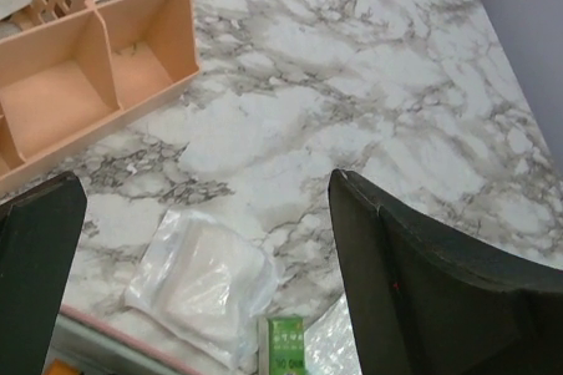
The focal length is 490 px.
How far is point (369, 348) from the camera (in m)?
0.11
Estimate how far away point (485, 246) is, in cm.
8.8
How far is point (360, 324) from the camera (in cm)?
11.7
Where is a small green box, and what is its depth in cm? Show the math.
Position in the image: (287, 358)
Opposite edges: (258, 360), (305, 359)
Size in the image = √((305 - 258)² + (360 - 359)²) = 47 px
Real size ≈ 3.5 cm
Distance = focal length · real size / size in the image = 490 · 3.5 / 47 = 36.5 cm
